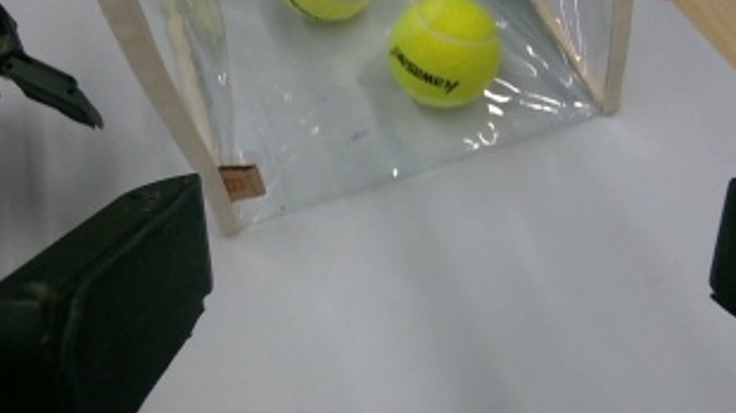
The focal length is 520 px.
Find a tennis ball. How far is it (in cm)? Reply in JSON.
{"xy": [445, 48], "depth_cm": 27.7}
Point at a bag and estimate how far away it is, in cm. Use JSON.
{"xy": [281, 91], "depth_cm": 33.3}
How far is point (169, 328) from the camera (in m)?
0.072
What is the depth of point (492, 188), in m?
0.299
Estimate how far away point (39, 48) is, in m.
0.346
